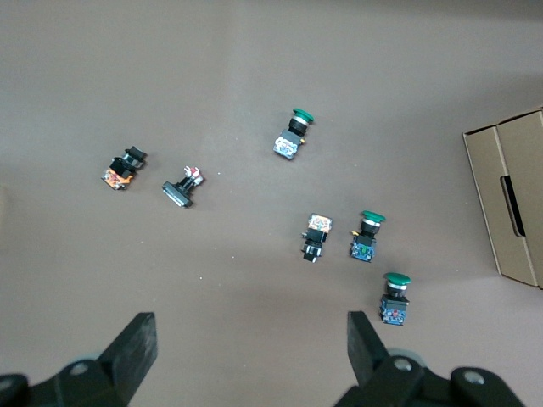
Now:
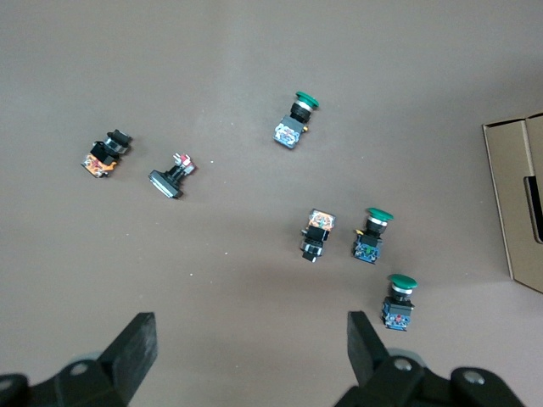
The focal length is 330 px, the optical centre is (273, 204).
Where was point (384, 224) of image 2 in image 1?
[378, 225]
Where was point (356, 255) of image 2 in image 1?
[353, 255]
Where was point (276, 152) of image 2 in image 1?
[276, 162]
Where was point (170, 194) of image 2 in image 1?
[182, 203]
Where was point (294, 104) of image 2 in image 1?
[292, 119]
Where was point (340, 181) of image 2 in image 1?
[336, 187]
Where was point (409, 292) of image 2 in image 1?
[404, 288]
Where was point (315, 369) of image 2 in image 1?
[319, 366]
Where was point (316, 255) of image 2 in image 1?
[315, 256]
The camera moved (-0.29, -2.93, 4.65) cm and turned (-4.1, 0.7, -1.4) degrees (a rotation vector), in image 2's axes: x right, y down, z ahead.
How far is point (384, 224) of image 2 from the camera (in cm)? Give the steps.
Same point in image 1: (378, 225)
Lens distortion: small
Without the rotation = (378, 225) rotated by (4.1, -0.7, 1.4) degrees = (373, 204)
Shift in y = 204 - 224 = -20 px
Pixels from centre = 204 - 204 = 0 px
Depth = (focal length × move down - pixels from centre × move ahead) / shift = (330 × (-2.93) - 0 × 4.65) / (-20) = (-966.9 - 0) / (-20) = -966.9 / (-20) = 48.3 cm
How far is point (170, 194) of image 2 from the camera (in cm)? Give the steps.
Same point in image 1: (182, 203)
Lens distortion: small
Without the rotation = (182, 203) rotated by (4.1, -0.7, 1.4) degrees = (178, 177)
Shift in y = 177 - 194 = -17 px
Pixels from centre = 177 - 204 = -27 px
Depth = (focal length × move down - pixels from centre × move ahead) / shift = (330 × (-2.93) - (-27) × 4.65) / (-17) = (-966.9 - (-125.55)) / (-17) = -841.35 / (-17) = 49.5 cm
